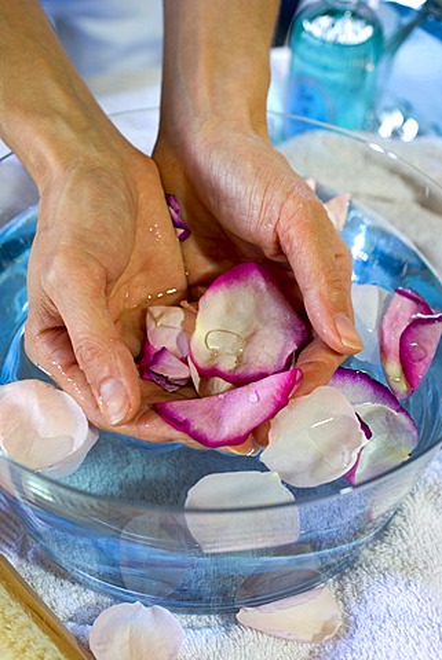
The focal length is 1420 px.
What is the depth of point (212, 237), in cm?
81.7
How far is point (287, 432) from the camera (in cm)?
68.3
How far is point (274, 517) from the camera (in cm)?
60.5
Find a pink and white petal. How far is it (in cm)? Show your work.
Position in the image: (230, 410)
Edge pixels: (172, 426), (299, 384)
Apparent span = sqrt((299 - 172)^2 + (426 - 384)^2) = 134 px
Actual span: about 6.5 cm
Depth = focal length * actual span / apparent span = 1420 * 6.5 / 134 = 68.9 cm
